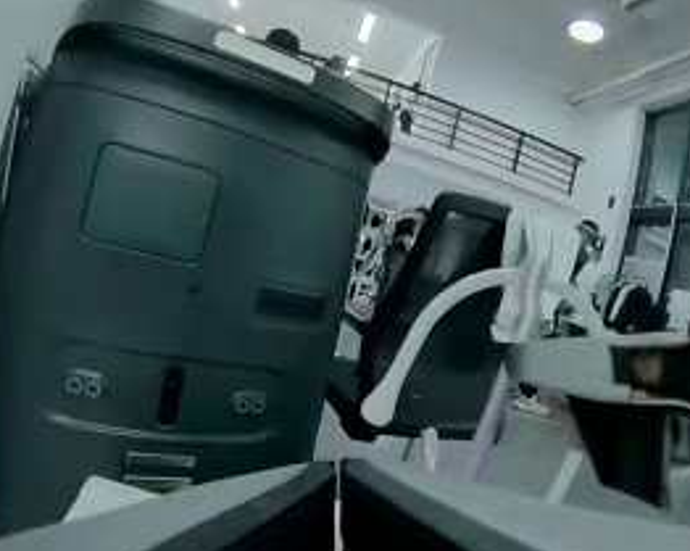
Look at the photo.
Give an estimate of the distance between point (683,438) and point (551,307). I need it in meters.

Somewhere around 0.626 meters.

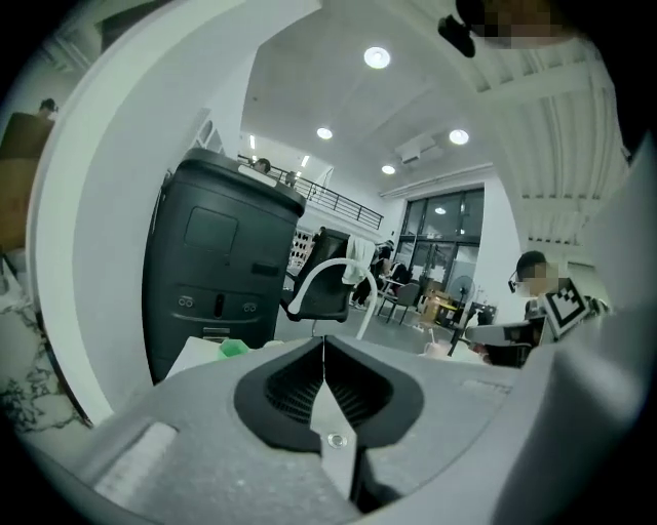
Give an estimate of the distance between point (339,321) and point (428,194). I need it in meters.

Somewhere around 6.128 meters.

